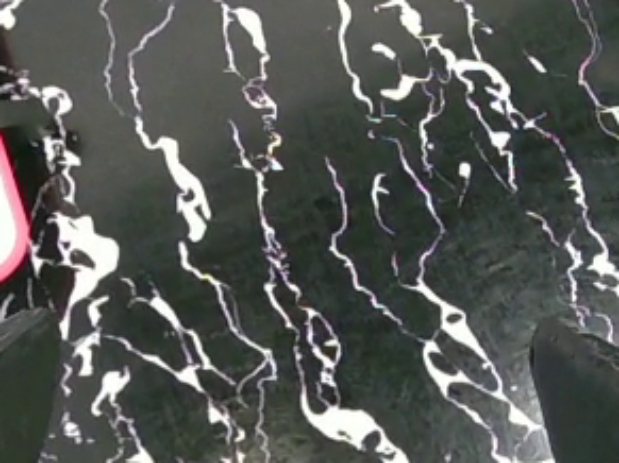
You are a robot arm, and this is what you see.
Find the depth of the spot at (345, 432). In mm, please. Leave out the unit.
346
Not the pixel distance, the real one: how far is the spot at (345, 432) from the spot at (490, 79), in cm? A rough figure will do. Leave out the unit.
17
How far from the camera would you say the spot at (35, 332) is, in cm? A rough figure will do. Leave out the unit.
14
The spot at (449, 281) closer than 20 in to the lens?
yep
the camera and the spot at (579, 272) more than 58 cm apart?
nope
